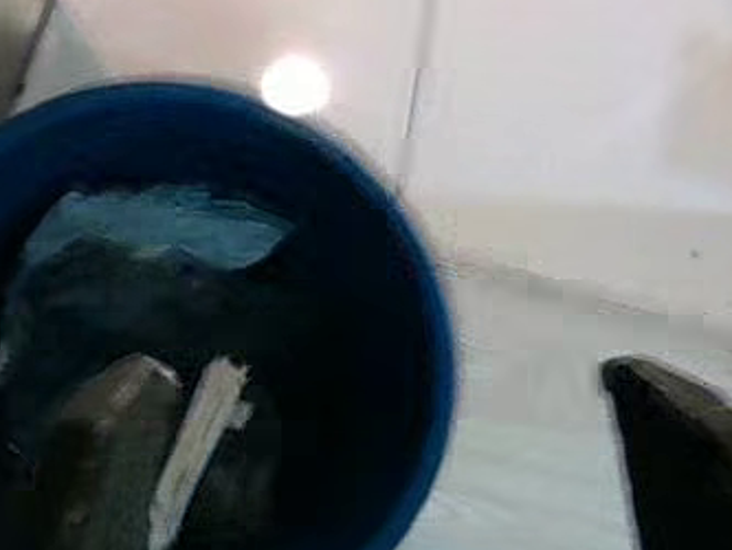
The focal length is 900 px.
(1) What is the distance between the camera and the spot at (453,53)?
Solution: ~93.5 centimeters
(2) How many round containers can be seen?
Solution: Just one
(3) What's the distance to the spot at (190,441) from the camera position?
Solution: ~55.3 centimeters
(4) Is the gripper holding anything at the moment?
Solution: No, nothing can be seen held between its fingers.
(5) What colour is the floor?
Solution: White or off-white
